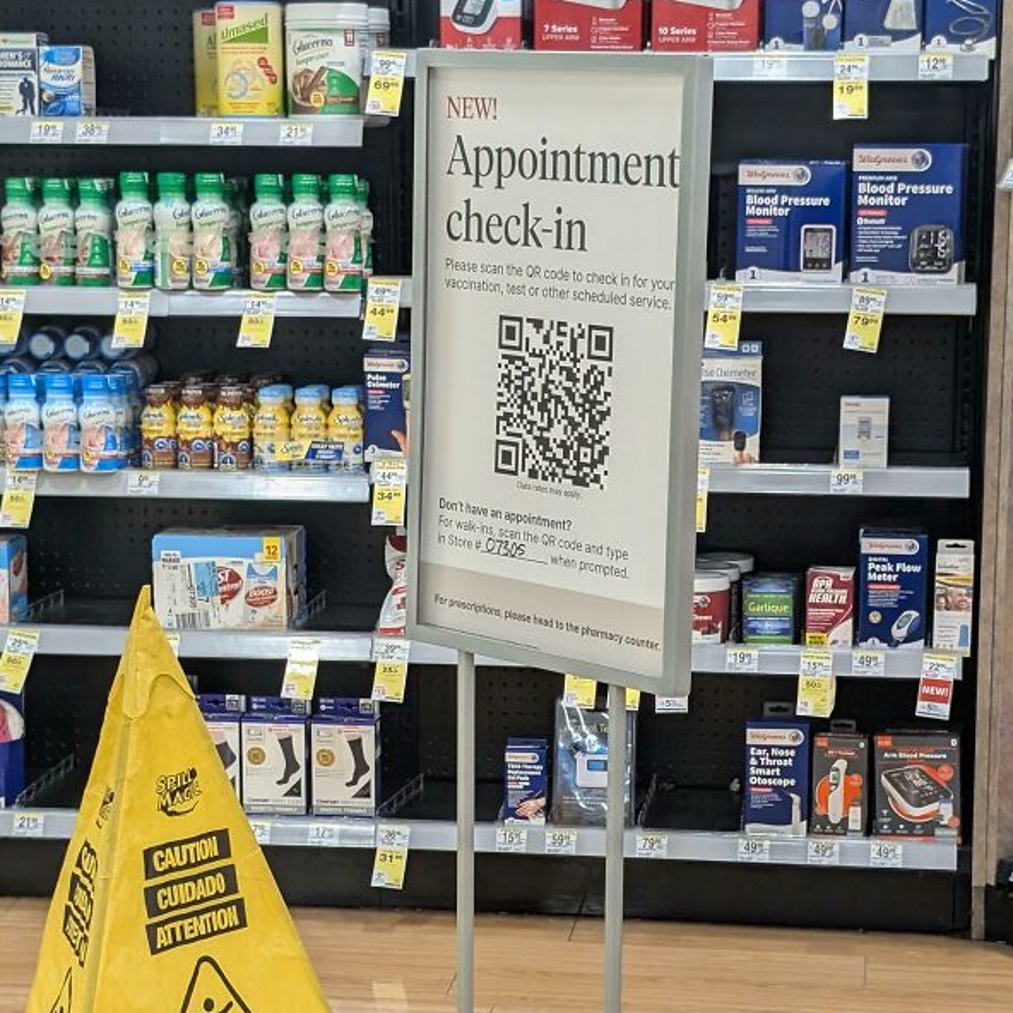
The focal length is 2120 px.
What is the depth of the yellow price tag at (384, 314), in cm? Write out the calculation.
Edges: (384, 277), (377, 342)
True size ≈ 14.2 cm
Size in the image = √((384 − 377)² + (342 − 277)²) = 65 px
Depth = focal length × true size ÷ size in the image = 2120 × 14.2 ÷ 65 = 463.1 cm
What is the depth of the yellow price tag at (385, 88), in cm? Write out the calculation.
Edges: (389, 49), (380, 118)
True size ≈ 14.7 cm
Size in the image = √((389 − 380)² + (118 − 49)²) = 70 px
Depth = focal length × true size ÷ size in the image = 2120 × 14.7 ÷ 70 = 445.2 cm
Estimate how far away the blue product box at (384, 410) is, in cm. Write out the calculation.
Edges: (386, 347), (386, 456)
True size ≈ 24.3 cm
Size in the image = 456 − 347 = 109 px
Depth = focal length × true size ÷ size in the image = 2120 × 24.3 ÷ 109 = 472.6 cm
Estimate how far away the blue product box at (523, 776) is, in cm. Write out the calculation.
Edges: (527, 739), (524, 823)
True size ≈ 19.2 cm
Size in the image = √((527 − 524)² + (823 − 739)²) = 84 px
Depth = focal length × true size ÷ size in the image = 2120 × 19.2 ÷ 84 = 484.6 cm
